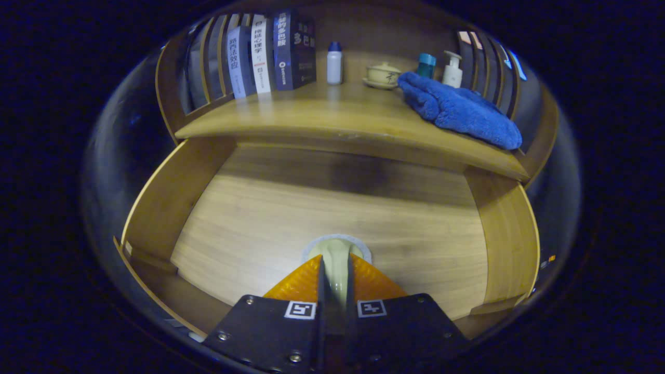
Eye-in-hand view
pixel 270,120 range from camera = 6.3 in.
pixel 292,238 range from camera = 8.0 in.
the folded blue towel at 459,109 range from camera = 5.0 in.
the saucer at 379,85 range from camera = 10.8 in.
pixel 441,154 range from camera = 5.5 in.
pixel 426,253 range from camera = 7.3 in.
